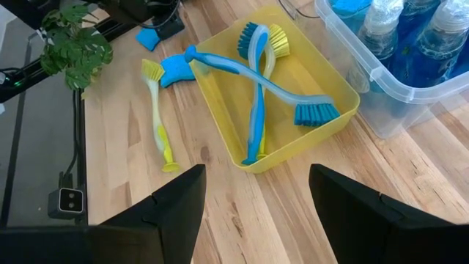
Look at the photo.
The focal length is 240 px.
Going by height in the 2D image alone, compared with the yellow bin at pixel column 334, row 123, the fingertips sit lower.
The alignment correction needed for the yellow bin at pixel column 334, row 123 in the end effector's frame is 11.4 cm to the right and 4.5 cm down.
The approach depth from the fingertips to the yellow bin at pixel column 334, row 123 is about 19.9 cm.
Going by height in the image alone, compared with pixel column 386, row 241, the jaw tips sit higher.
